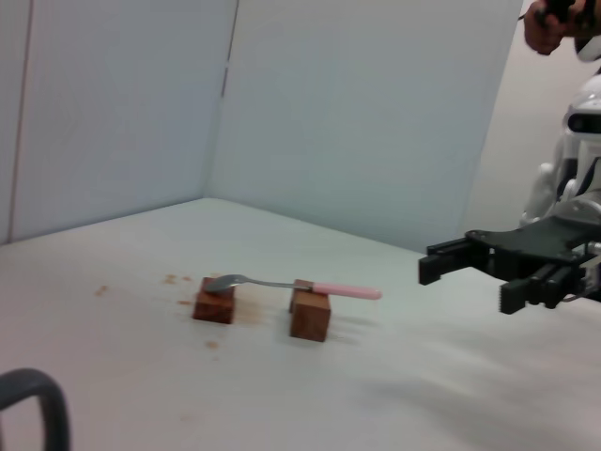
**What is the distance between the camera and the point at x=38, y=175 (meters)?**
Around 0.557 m.

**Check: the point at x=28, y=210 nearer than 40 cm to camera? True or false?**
false

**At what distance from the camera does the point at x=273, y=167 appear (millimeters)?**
It's about 910 mm away.

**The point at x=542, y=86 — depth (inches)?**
Roughly 72.7 in from the viewpoint.

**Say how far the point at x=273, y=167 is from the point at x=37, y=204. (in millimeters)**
About 416 mm, straight-line.

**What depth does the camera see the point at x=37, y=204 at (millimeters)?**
Roughly 565 mm from the viewpoint.

